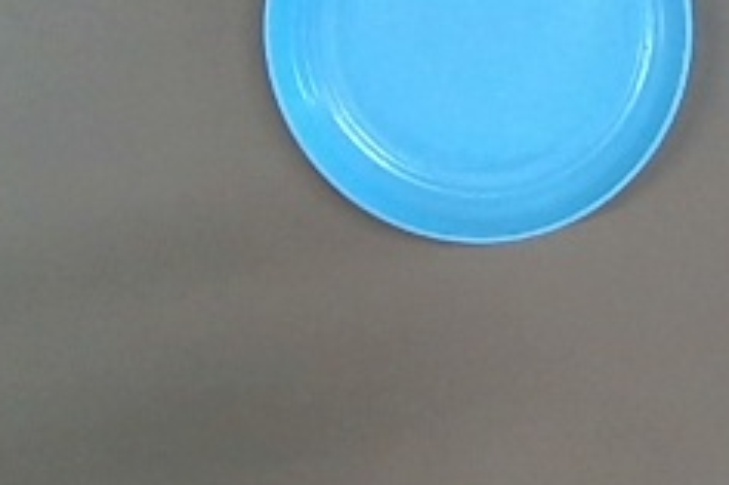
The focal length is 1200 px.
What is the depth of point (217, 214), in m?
0.586
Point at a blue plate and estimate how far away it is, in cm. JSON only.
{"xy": [480, 26], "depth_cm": 57.0}
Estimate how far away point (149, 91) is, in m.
0.578
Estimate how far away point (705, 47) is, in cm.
58.0
